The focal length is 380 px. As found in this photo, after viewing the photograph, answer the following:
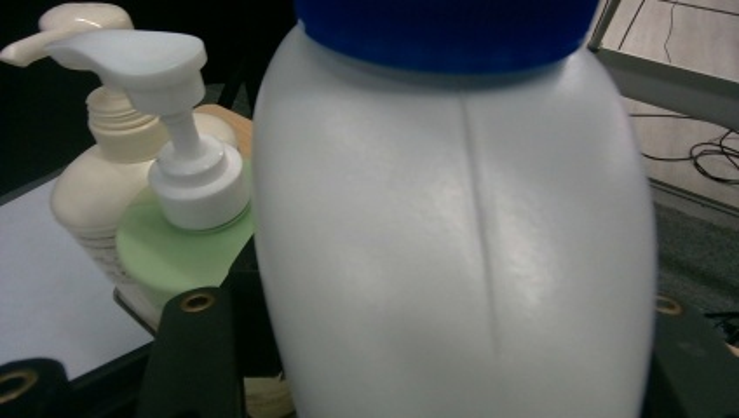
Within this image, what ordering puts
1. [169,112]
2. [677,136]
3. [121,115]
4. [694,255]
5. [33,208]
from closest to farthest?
[169,112] < [121,115] < [33,208] < [694,255] < [677,136]

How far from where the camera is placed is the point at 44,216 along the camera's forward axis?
39.9 centimetres

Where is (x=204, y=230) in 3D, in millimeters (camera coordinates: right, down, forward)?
(-65, 9, 151)

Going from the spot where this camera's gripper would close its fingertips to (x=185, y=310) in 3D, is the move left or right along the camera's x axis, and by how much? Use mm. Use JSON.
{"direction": "left", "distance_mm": 44}

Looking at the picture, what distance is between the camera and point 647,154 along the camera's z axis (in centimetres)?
152.7

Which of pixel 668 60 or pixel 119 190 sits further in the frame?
pixel 668 60

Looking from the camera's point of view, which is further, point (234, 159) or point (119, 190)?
point (119, 190)

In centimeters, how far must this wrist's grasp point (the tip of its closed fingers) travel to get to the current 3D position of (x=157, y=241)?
10.2

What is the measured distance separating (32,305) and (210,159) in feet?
1.052

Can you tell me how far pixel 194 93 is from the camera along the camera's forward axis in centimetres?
12.4

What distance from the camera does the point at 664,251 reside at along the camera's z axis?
1.191 m

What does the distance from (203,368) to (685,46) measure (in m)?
2.034

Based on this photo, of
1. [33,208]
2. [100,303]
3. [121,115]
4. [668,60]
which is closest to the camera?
[121,115]

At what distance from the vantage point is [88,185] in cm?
18.0

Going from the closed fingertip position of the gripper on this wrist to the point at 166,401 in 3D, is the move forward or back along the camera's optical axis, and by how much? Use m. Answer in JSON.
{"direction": "back", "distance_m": 0.057}

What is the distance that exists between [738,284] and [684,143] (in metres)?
0.722

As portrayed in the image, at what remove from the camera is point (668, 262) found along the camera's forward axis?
1.164 metres

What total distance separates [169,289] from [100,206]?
0.071 metres

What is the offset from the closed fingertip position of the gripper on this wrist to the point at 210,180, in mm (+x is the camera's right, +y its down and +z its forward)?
(-68, -17, 29)

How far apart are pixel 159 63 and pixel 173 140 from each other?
29 millimetres

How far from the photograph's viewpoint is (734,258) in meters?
1.175

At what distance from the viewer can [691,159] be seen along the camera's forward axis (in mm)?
1510

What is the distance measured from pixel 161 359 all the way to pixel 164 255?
0.319 feet

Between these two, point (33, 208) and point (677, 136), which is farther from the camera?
point (677, 136)

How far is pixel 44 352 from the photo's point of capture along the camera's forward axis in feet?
0.998

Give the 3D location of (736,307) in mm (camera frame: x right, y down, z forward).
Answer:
(1038, 280, 1066)

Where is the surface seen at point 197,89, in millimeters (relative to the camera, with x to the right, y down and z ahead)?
(-57, -39, 125)
